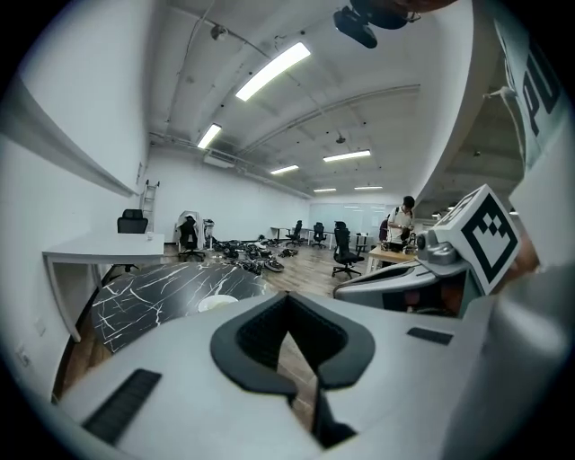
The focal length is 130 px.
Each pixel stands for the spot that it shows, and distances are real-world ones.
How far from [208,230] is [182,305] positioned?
3565 millimetres

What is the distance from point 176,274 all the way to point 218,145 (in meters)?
4.597

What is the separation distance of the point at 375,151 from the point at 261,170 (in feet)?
13.978

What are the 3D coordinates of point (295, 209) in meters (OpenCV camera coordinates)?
(0.492, -0.794, 7.187)

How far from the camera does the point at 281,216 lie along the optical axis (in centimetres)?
661.3

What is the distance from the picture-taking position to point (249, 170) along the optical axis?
4.845 metres

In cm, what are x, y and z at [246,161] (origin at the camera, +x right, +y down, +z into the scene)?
(-130.6, -210.8, 417.1)

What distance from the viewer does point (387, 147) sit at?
10.910 feet

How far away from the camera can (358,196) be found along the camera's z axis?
5874mm

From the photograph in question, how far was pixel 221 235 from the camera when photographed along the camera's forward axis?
178.51 inches

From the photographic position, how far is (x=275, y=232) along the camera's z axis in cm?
634.3

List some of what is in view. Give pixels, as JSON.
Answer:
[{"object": "plate", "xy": [216, 304]}]

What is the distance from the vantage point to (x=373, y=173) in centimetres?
528.7

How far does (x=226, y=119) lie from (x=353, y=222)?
606.1 cm

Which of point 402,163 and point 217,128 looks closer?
point 217,128

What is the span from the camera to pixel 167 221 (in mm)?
3263

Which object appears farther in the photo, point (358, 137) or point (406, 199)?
point (358, 137)

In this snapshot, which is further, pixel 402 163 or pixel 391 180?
pixel 391 180
